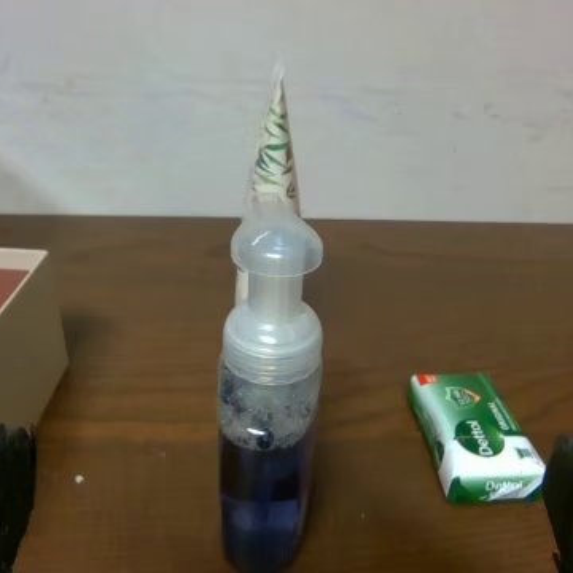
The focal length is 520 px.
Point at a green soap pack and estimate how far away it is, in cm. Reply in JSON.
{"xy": [489, 463], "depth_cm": 28.1}
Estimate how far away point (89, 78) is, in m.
0.52
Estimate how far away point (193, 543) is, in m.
0.26
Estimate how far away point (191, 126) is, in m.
0.56
